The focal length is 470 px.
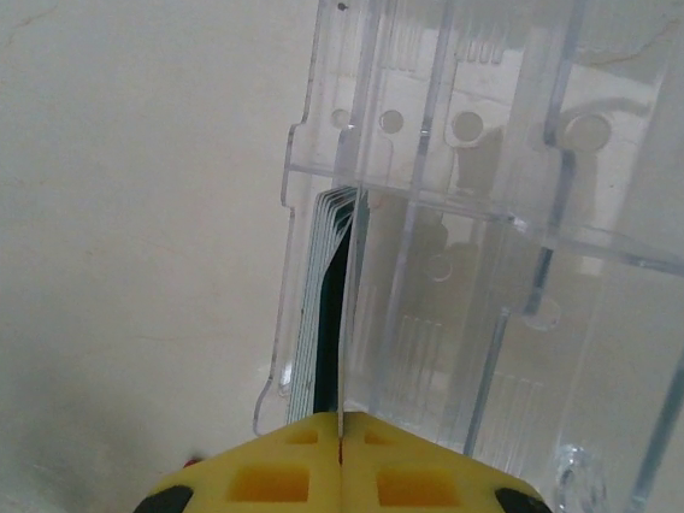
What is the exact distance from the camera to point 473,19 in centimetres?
16.6

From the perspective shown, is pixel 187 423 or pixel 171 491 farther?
pixel 187 423

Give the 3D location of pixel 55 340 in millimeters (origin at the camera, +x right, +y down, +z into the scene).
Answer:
(-149, 44, 242)

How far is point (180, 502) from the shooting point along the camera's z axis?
0.195 feet

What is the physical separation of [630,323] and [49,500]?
0.313 meters

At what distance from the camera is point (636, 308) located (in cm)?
16.7

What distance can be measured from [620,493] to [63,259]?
0.262 meters

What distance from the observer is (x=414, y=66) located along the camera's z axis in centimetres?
17.1

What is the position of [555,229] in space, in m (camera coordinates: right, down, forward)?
(0.077, -0.010, 0.171)

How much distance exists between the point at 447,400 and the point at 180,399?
4.88 inches

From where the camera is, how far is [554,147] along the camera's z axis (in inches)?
6.57

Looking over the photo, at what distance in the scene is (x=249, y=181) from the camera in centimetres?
19.0

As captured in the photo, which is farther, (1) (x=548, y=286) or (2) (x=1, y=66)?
(2) (x=1, y=66)

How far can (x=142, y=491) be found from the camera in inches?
9.48

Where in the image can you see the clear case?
[519, 218]

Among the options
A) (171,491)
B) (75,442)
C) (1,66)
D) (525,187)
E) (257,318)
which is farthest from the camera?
(75,442)

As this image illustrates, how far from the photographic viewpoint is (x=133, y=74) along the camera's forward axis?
0.200 m

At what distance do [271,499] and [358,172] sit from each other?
0.128m
